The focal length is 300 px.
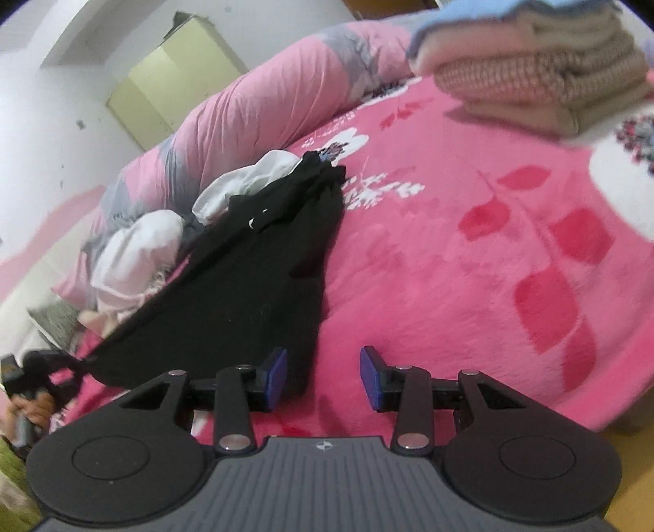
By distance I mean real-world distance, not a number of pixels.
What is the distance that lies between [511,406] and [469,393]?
0.014m

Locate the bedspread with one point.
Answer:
(469, 266)

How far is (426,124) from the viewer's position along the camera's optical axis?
1.473 feet

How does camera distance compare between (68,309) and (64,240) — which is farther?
(64,240)

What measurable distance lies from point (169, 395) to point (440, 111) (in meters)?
0.581

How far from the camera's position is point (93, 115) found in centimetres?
164.4

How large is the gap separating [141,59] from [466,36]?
3101 millimetres

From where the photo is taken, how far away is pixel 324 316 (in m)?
0.230

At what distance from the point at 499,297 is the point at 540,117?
236 millimetres

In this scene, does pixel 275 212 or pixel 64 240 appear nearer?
pixel 275 212

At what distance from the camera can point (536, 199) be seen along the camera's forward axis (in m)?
0.188

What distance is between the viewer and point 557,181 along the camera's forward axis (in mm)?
184

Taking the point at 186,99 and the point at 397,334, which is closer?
the point at 397,334

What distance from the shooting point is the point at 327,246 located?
308 millimetres

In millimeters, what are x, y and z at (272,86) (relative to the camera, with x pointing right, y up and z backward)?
(-148, 547, -722)

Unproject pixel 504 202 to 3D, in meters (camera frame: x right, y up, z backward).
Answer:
(0.142, 0.062, -0.206)

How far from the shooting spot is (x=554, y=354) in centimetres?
11.9

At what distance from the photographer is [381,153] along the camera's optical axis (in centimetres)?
45.5
